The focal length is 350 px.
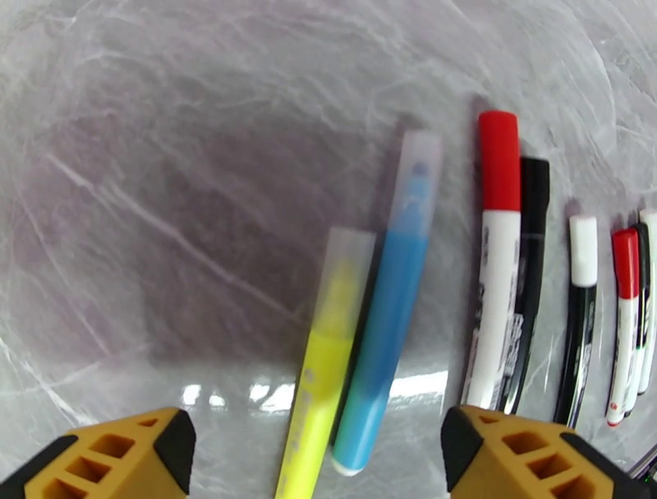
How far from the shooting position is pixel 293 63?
0.108m

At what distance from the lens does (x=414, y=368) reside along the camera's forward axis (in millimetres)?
130

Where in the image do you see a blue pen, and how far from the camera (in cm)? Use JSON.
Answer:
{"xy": [393, 296], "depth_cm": 11.1}

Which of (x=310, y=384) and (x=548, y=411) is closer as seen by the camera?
(x=310, y=384)

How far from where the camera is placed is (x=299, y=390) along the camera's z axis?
118 millimetres

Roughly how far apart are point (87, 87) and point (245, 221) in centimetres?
9.0

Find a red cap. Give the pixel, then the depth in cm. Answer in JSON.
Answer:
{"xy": [498, 161], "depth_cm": 10.9}

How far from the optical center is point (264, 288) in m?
0.118

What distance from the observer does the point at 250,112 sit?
109 millimetres

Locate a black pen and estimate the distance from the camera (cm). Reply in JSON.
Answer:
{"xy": [530, 263], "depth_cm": 11.6}

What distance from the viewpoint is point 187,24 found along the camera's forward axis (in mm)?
101

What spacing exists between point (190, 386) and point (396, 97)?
134mm

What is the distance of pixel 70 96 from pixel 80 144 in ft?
0.079

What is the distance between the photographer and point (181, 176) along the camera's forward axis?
0.360 feet

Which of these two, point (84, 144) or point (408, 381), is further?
point (408, 381)

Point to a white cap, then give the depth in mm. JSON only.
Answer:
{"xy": [583, 250], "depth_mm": 121}

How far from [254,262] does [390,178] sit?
0.056 m

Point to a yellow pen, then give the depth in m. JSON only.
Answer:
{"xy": [327, 368], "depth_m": 0.113}

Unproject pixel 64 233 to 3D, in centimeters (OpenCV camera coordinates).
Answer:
(-10.1, -1.0, 10.6)

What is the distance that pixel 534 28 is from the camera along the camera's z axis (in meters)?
0.116

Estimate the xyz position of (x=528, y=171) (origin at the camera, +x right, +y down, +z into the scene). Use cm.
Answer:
(8.1, -3.4, 11.2)
